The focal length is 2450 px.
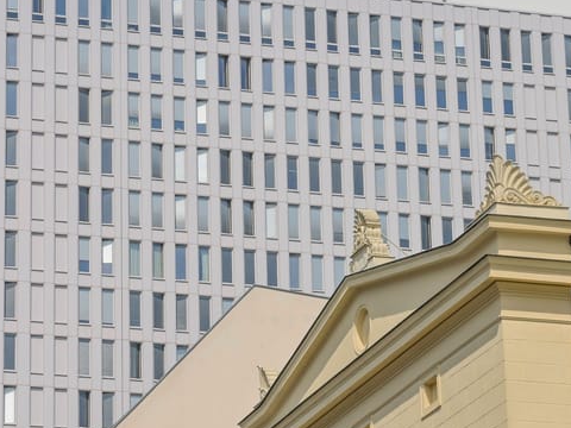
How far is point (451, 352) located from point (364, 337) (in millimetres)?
4485

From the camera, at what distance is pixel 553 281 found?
40115 mm

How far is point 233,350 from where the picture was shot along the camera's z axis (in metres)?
64.2

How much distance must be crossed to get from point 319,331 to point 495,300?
811 centimetres

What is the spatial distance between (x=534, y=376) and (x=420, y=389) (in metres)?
3.79

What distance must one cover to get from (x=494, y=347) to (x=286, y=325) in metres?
25.1

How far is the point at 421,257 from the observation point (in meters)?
43.5

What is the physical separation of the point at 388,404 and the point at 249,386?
65.1 ft

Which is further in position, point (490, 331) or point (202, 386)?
point (202, 386)

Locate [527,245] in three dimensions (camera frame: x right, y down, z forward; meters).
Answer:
(3.96, 0.51, 40.19)

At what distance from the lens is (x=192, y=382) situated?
64.2m

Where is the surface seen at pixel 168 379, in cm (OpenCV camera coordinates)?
(-306, 434, 6410)

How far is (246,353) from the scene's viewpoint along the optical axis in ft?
210

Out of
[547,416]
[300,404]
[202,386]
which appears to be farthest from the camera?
[202,386]

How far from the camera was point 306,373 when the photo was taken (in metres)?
48.9

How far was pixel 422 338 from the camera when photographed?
42.6 metres

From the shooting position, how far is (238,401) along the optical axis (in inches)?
2526

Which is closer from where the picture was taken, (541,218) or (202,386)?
(541,218)

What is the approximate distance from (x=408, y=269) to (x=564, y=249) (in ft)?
14.2

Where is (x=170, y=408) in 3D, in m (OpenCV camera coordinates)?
(-3.00, 5.08, 64.05)

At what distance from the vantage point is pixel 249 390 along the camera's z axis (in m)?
64.2

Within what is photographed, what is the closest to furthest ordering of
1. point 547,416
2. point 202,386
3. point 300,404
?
point 547,416 < point 300,404 < point 202,386
